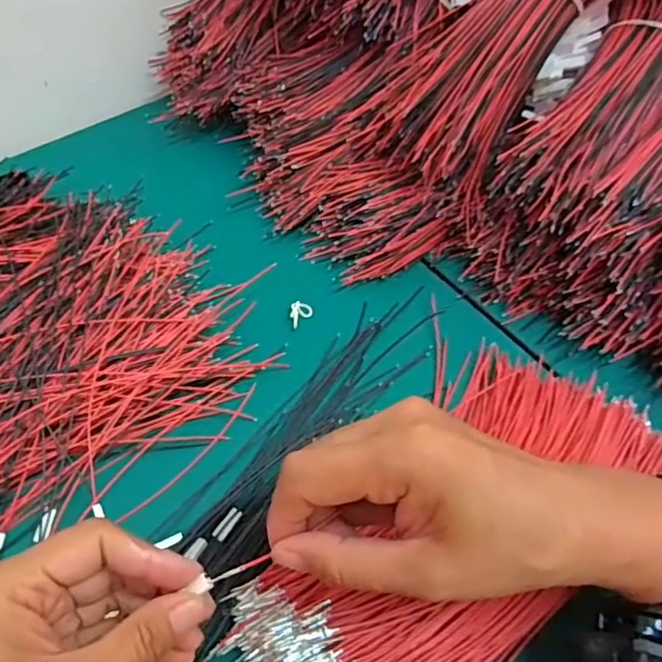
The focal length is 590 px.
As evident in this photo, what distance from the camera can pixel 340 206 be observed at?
17.51 inches

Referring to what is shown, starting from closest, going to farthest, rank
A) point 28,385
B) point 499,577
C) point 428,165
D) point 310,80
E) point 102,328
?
1. point 499,577
2. point 28,385
3. point 102,328
4. point 428,165
5. point 310,80

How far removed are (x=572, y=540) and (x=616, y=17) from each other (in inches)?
14.08

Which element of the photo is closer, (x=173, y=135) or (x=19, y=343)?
(x=19, y=343)

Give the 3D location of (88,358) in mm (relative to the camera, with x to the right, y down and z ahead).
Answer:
(-147, 17, 336)

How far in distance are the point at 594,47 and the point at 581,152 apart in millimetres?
93

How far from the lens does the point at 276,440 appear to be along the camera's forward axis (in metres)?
0.35

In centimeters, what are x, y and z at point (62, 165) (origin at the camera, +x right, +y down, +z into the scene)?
(-22.4, -13.6, 47.3)

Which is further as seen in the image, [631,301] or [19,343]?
[631,301]

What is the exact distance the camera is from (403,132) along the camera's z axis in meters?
0.43

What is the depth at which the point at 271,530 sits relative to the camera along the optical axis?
225 millimetres

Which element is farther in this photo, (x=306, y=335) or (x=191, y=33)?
(x=191, y=33)

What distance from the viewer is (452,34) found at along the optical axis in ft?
1.38

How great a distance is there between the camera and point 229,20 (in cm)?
51.1

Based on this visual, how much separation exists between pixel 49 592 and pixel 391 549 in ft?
0.40

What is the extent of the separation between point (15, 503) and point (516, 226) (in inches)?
13.69

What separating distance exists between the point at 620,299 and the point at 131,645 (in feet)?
1.06

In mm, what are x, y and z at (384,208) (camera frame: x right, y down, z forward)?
(33, -84, 438)

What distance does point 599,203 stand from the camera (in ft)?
1.25

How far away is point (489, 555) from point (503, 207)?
26.1 cm

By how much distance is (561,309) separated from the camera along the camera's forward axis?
15.85 inches

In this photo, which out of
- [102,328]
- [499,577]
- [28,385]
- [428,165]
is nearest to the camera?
[499,577]

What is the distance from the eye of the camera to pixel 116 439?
32.5 centimetres
